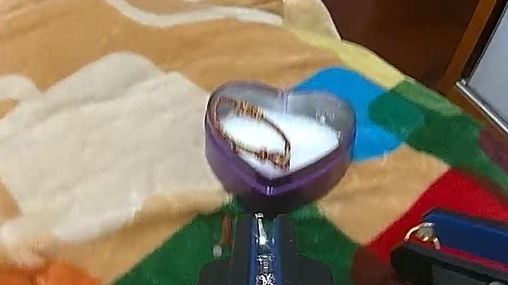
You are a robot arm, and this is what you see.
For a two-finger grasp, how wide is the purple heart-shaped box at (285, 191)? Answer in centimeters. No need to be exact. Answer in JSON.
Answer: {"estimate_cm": 9}
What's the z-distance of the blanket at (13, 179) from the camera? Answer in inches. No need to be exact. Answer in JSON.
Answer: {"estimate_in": 9}
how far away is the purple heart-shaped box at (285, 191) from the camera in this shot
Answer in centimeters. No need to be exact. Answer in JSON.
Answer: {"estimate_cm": 22}
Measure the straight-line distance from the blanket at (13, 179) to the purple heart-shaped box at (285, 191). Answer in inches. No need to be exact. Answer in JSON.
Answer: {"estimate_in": 7}
